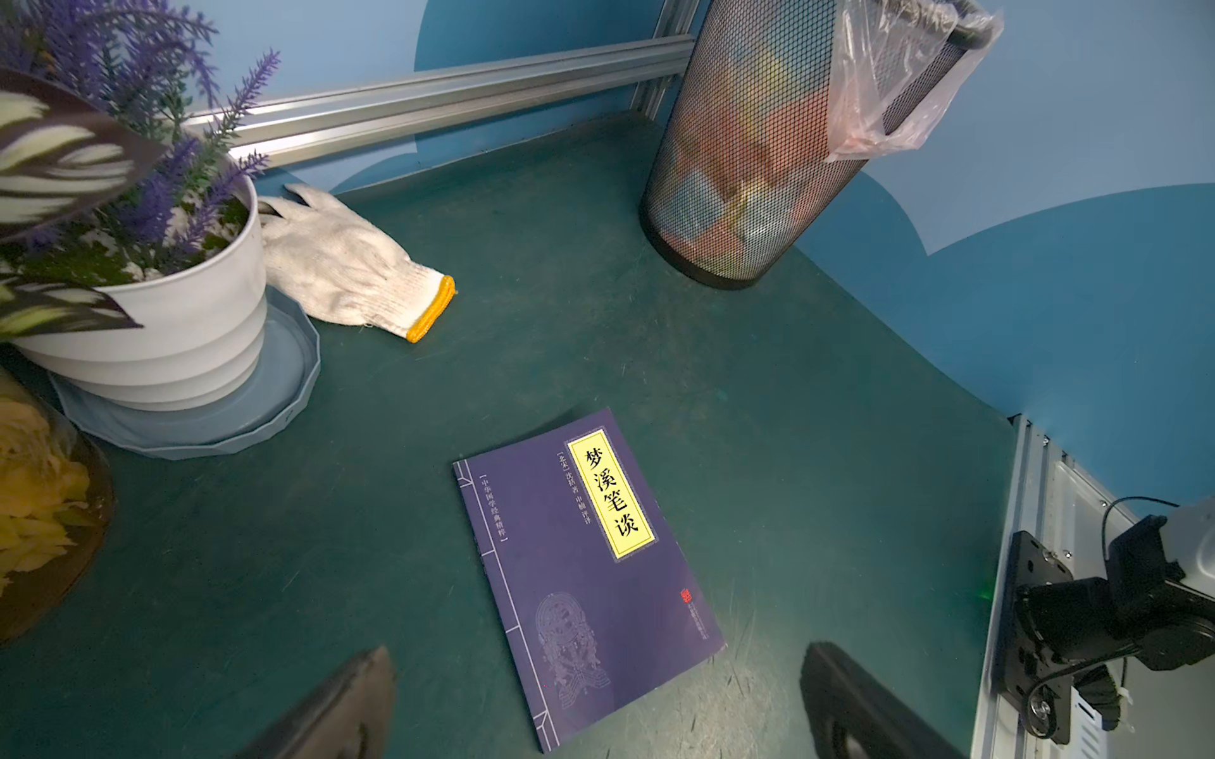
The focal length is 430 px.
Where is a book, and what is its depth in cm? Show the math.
Position in the image: (609, 623)
Edge pixels: (498, 608), (677, 545)
Size in pixels = sqrt((677 - 498)^2 + (608 - 545)^2) = 190 px
Real size: about 13.6 cm
Distance = focal length * real size / size in pixels = 430 * 13.6 / 190 = 30.8 cm
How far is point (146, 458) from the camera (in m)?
0.25
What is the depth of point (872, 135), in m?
0.34
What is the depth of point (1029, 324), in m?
0.52
